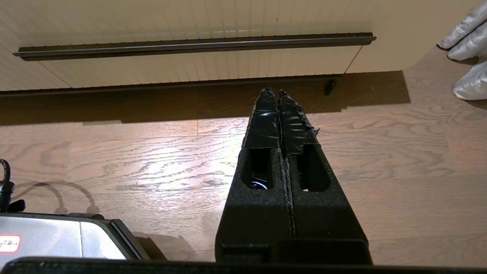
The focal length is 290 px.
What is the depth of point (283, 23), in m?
0.440
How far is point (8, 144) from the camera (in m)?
0.692
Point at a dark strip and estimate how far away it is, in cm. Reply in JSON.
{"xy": [101, 50], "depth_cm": 45.5}
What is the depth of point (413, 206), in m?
0.641
